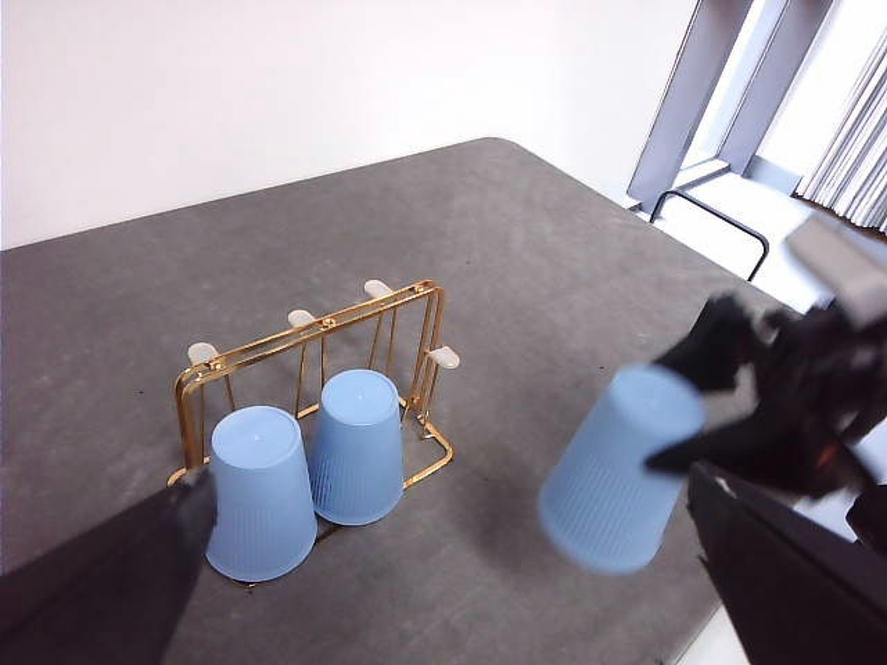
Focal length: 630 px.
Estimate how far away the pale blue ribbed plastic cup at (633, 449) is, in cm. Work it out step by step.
Real span ≈ 14.4 cm
Edges: (578, 561), (673, 371)
Apparent span = √((673 - 578)² + (561 - 371)²) = 212 px
Depth = focal length × real span / apparent span = 630 × 14.4 / 212 = 42.8 cm
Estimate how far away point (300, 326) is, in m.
0.468
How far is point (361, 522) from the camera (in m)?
0.505
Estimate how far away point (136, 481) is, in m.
0.545
